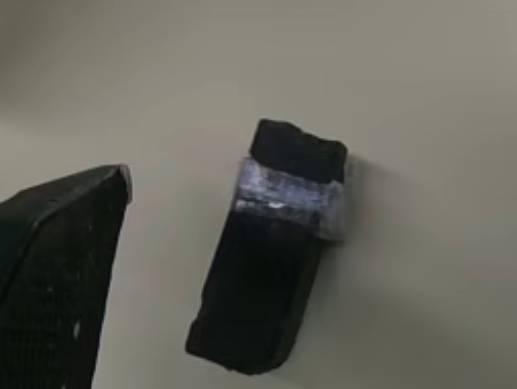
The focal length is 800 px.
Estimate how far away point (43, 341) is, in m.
0.073
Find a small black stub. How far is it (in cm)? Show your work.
Pixel: (267, 245)
Endpoints: (237, 372), (311, 135)
Size in the image = sqrt((311 - 237)**2 + (372 - 135)**2) = 248 px
Physical size ~ 3.9 cm
Depth = focal length * physical size / size in the image = 800 * 3.9 / 248 = 12.6 cm
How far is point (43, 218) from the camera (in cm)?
7.6
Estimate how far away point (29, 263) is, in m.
0.071
